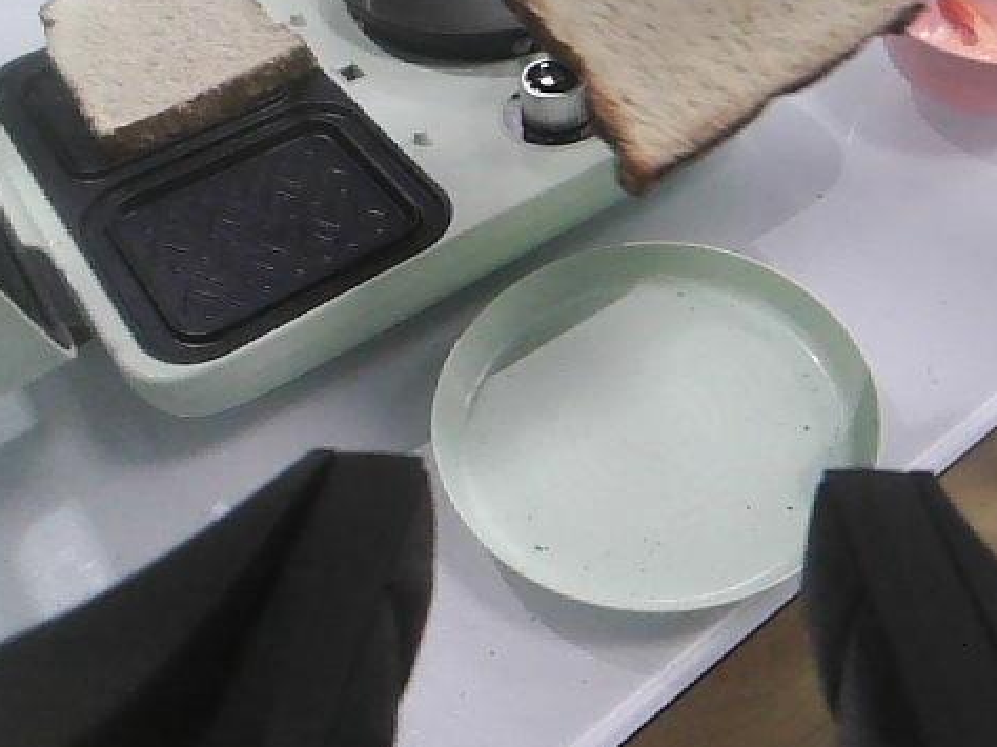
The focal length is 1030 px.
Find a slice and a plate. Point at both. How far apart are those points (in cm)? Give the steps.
Slice: at (160, 45), depth ≈ 51.7 cm
Plate: at (648, 405), depth ≈ 44.8 cm
Difference across the image ≈ 29.7 cm
Depth difference = 51.7 - 44.8 = 6.9 cm
Distance = √(difference across the image² + depth difference²) = √(29.7² + 6.9²) = 30.5 cm
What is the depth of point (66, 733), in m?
0.064
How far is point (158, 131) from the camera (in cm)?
48.6
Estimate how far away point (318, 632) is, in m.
0.085
